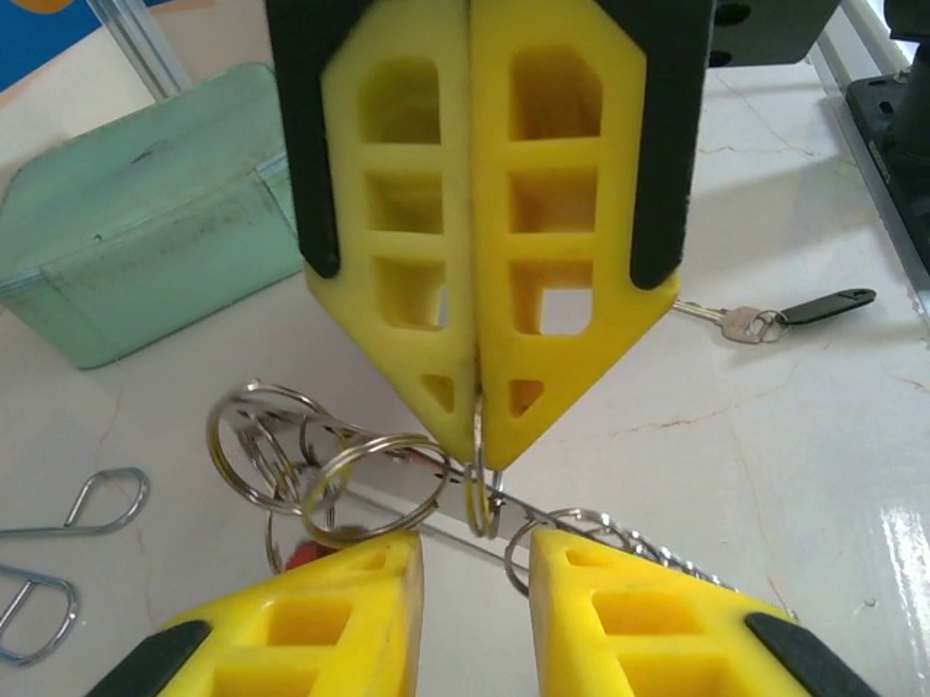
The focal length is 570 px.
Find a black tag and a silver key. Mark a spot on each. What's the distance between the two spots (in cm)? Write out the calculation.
Black tag: pixel (844, 301), depth ≈ 28.7 cm
Silver key: pixel (744, 325), depth ≈ 30.0 cm
Offset across the image ≈ 4.7 cm
Depth offset = 30.0 − 28.7 = 1.3 cm
Distance = √(offset across the image² + depth offset²) = √(4.7² + 1.3²) = 4.9 cm
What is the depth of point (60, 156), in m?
0.495
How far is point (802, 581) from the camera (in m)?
0.214
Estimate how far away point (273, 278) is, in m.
0.433
